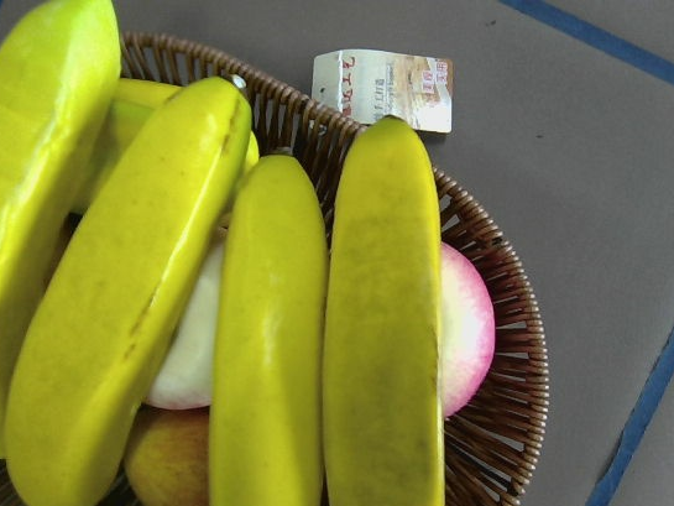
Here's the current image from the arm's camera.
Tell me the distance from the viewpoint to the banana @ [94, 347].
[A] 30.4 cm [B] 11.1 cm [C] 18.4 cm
C
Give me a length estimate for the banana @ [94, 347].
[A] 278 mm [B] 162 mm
B
